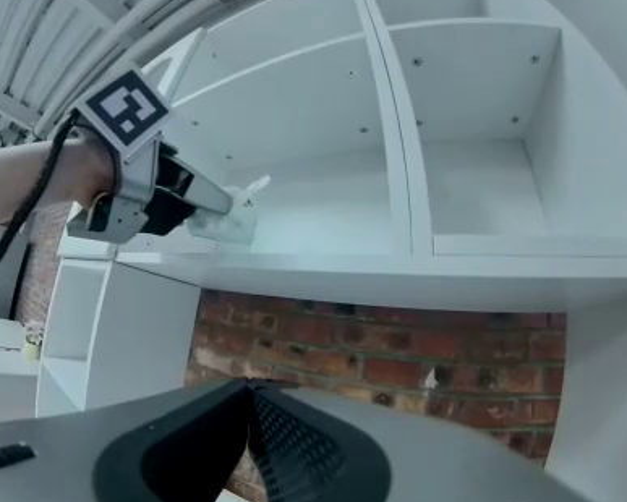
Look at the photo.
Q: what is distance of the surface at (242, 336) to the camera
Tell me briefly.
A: I'd estimate 53.6 centimetres.
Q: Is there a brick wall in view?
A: Yes, there is.
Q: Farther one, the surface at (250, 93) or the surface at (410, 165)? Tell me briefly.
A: My answer is the surface at (250, 93).
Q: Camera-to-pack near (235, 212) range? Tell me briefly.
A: The depth is 27.3 centimetres.
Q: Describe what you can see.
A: A hand-held gripper with a black-and-white square marker reaches into a white shelving unit and touches a translucent item, with a red brick wall visible below and another gripper's dark fingers at the bottom edge.
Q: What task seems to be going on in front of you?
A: Handling a clear item on a shelf
